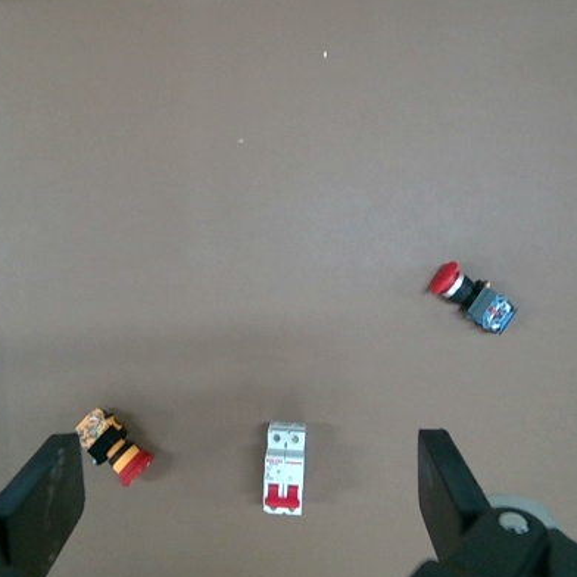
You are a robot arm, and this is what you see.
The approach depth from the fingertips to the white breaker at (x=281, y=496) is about 32.0 centimeters.
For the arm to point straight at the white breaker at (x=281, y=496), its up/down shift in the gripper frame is 21.4 centimeters down.
